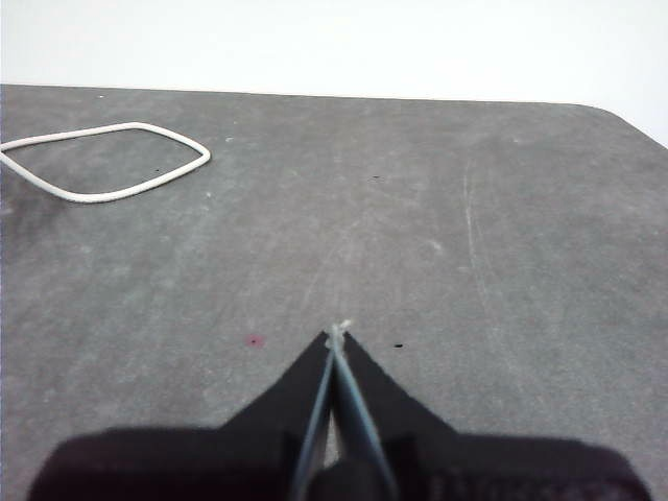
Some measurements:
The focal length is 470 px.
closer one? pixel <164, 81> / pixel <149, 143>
pixel <149, 143>
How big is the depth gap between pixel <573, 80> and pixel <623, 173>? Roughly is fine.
around 8 inches
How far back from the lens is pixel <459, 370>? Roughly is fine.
around 11 inches
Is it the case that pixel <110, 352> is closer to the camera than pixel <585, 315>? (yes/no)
yes
